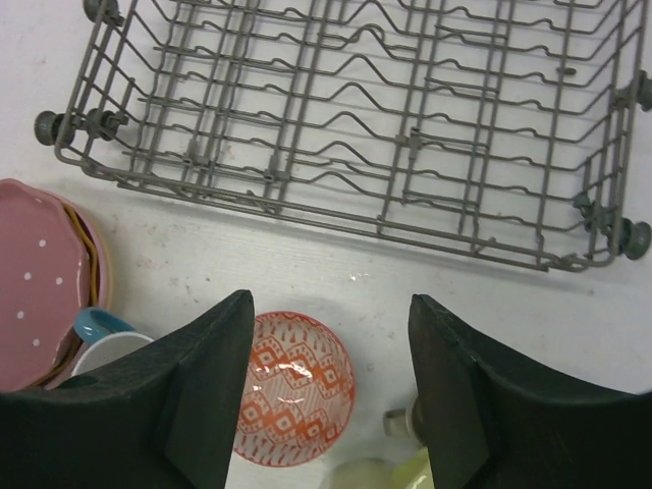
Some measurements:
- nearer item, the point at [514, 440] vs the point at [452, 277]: point at [514, 440]
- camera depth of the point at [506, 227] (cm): 40.5
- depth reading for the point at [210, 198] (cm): 44.2
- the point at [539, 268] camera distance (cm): 36.6
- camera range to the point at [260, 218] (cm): 43.1
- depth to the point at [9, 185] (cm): 39.4
